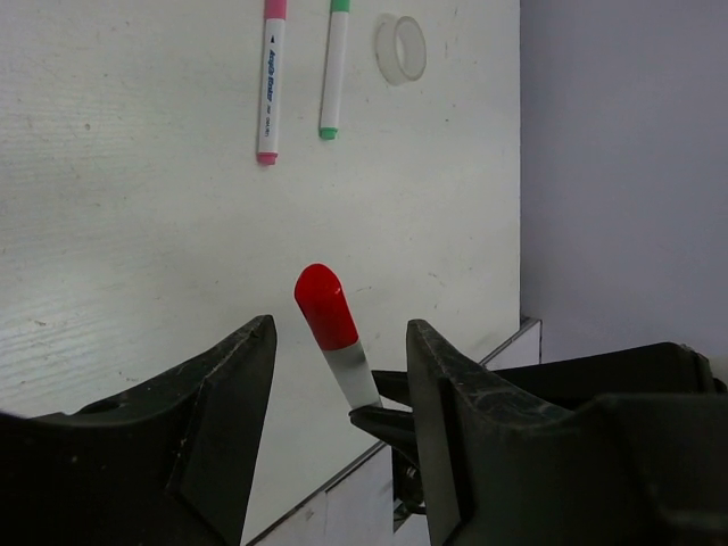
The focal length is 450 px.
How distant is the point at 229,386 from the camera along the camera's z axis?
9.7cm

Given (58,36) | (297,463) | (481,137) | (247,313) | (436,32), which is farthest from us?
(481,137)

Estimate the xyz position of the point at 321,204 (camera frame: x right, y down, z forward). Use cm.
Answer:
(-2.6, -5.6, 34.4)

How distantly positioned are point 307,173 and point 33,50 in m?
0.173

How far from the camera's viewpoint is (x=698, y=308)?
57.5 centimetres

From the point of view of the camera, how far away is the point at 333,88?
0.331m

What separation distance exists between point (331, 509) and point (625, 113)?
58.2cm

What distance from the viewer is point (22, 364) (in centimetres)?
21.1

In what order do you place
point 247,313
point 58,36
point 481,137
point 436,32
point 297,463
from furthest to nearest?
1. point 481,137
2. point 436,32
3. point 297,463
4. point 247,313
5. point 58,36

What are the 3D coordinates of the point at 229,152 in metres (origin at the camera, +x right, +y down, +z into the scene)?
(-0.079, -0.078, 0.280)

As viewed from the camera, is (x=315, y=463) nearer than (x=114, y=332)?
No

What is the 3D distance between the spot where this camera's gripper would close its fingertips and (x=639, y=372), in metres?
0.110

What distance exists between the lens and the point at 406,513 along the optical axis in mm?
491

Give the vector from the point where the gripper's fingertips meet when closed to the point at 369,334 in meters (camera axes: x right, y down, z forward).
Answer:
(0.018, 0.035, 0.257)

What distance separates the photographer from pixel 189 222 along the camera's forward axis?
26.6 cm

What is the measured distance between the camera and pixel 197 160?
265 millimetres

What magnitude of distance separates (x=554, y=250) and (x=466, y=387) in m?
0.652

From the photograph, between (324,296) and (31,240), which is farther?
(31,240)

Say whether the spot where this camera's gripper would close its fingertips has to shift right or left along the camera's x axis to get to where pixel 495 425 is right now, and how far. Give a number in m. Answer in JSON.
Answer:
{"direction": "right", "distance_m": 0.023}

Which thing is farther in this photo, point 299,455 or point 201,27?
point 299,455

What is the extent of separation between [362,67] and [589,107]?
38.7 centimetres

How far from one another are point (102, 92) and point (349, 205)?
7.59 inches

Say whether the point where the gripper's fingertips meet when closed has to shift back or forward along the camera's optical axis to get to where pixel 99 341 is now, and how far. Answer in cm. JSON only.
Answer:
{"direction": "forward", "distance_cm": 8.6}

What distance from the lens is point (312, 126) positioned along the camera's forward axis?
328 mm

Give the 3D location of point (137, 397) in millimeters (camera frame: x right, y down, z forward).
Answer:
(-40, 22, 80)

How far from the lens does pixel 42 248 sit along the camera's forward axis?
0.694ft

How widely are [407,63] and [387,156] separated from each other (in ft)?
0.283
